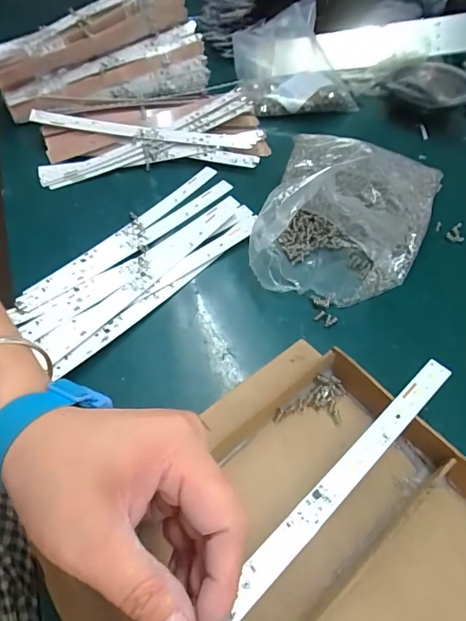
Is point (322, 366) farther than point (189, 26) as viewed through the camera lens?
No

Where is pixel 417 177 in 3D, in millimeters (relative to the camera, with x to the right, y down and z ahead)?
(223, -161, 487)

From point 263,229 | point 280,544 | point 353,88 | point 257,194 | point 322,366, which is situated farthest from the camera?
point 353,88

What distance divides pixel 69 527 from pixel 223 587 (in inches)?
2.44

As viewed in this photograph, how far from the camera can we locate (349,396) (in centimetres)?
33.5

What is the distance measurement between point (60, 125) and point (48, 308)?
299 millimetres

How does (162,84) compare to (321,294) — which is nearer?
(321,294)

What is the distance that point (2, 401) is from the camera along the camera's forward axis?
193mm

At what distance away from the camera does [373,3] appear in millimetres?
883

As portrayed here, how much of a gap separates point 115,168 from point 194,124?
0.124 metres

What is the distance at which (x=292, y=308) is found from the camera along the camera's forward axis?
1.306ft

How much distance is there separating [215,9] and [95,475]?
93.0cm

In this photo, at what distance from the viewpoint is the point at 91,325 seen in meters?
0.355

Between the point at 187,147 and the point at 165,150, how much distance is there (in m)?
0.030

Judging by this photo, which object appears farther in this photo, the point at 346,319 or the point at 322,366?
the point at 346,319

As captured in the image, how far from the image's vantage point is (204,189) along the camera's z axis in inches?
20.18

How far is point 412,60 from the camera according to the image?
686 millimetres

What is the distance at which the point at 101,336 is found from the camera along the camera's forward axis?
355mm

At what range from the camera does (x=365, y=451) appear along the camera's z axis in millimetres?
276

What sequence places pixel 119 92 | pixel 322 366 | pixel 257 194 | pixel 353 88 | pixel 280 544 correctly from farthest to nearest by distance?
pixel 353 88
pixel 119 92
pixel 257 194
pixel 322 366
pixel 280 544

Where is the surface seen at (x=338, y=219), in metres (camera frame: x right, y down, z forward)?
(0.120, -0.102, 0.455)

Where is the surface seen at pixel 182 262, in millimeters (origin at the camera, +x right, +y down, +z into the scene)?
(-53, -50, 418)

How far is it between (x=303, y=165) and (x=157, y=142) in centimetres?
20.1
